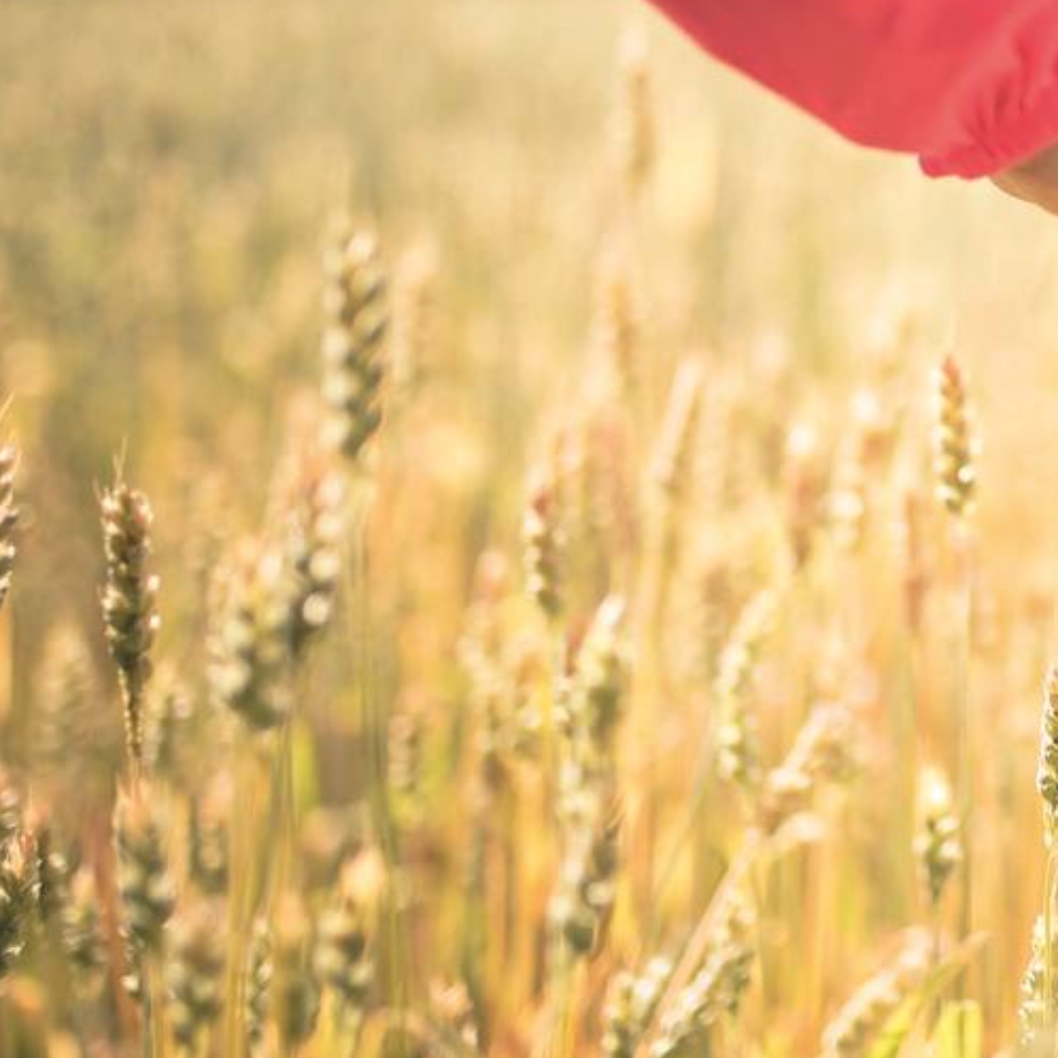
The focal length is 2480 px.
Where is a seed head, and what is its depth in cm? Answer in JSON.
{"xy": [130, 604], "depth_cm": 78.1}
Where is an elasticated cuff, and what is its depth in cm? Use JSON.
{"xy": [1046, 111], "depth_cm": 82.3}
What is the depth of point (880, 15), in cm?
80.3
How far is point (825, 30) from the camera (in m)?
0.809
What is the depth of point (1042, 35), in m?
0.808
